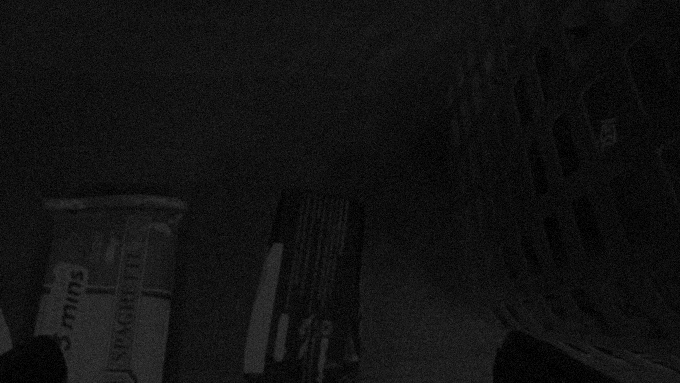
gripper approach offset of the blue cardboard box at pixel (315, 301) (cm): 12.1
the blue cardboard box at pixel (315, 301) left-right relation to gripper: right
